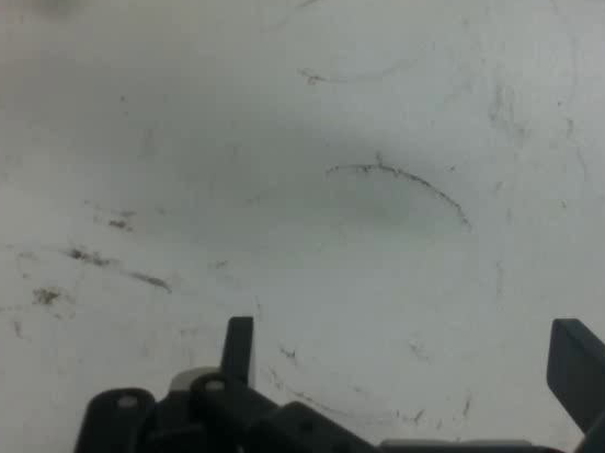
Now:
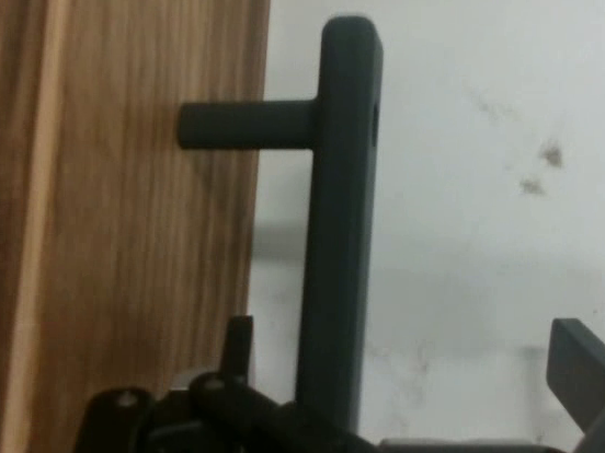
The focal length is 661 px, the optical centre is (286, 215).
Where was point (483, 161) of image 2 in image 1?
out of view
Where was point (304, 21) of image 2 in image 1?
out of view
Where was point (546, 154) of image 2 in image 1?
out of view
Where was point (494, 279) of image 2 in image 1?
out of view
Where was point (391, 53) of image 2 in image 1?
out of view
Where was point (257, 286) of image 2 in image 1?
out of view
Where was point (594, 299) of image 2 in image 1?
out of view
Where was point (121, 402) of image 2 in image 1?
on the gripper
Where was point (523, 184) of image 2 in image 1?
out of view
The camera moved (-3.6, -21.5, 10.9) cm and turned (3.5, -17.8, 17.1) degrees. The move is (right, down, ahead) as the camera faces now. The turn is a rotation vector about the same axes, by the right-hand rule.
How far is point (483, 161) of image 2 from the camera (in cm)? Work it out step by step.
Match in image 1: out of view, so can't triangulate
Estimated depth ≈ 22.5 cm
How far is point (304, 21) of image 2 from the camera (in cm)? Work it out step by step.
Match in image 1: out of view, so can't triangulate
Estimated depth ≈ 25.0 cm
